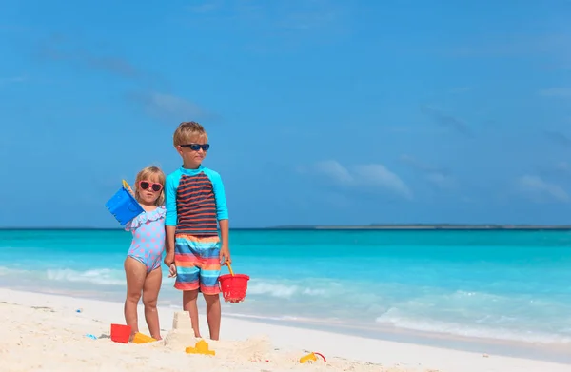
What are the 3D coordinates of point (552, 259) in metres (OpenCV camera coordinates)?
(7.89, 2.17, 20.94)

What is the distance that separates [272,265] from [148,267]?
46.1 feet

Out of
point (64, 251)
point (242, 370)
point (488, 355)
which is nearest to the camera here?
point (242, 370)

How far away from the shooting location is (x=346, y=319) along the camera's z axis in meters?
8.79

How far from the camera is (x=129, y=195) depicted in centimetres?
480

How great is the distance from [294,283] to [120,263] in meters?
8.32

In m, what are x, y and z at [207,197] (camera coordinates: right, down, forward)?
(-0.54, 0.08, 4.89)

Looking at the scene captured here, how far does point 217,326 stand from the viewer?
514 cm

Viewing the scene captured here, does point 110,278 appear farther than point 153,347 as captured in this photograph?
Yes

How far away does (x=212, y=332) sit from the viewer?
511cm

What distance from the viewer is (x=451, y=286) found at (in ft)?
41.4

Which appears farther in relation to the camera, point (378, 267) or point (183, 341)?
point (378, 267)

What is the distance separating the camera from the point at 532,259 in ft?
68.4

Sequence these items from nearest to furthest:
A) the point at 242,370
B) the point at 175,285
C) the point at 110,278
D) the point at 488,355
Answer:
1. the point at 242,370
2. the point at 175,285
3. the point at 488,355
4. the point at 110,278

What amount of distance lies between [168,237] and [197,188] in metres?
0.38

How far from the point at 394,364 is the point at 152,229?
2.17m

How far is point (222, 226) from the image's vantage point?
4.95 meters

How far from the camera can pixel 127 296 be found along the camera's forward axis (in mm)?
4895

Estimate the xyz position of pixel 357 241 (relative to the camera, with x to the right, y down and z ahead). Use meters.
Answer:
(4.37, 3.35, 43.03)

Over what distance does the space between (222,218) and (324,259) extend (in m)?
17.3

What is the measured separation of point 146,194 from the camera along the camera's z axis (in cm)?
491

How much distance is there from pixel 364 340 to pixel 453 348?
833 millimetres

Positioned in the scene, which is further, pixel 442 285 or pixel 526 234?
pixel 526 234
